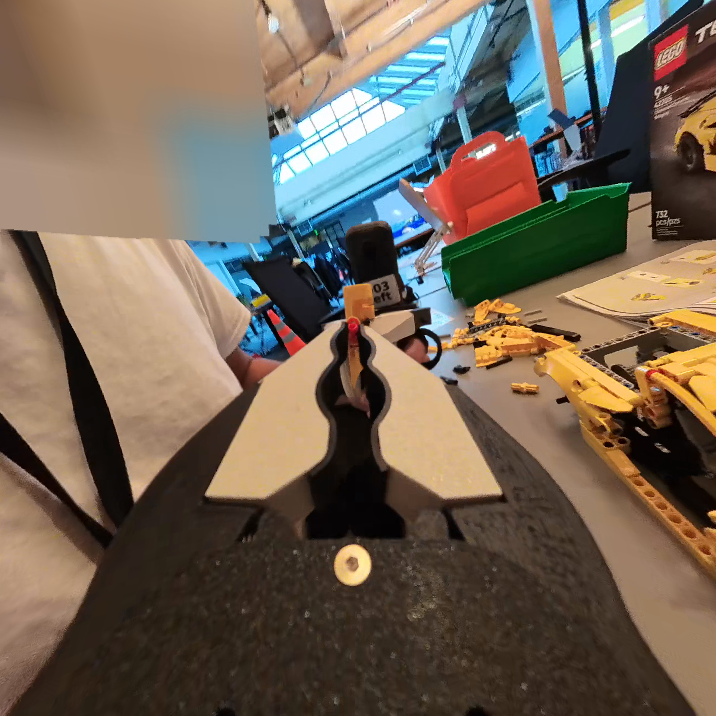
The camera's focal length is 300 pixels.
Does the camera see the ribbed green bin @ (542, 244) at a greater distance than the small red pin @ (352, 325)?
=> Yes.
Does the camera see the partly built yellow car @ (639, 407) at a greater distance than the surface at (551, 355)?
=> No.
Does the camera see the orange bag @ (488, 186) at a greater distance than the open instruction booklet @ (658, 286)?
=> Yes.
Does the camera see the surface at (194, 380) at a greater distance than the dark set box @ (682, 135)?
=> No.
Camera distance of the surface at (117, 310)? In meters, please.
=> 0.226 meters.
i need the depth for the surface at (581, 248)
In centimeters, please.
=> 50.6 centimeters.
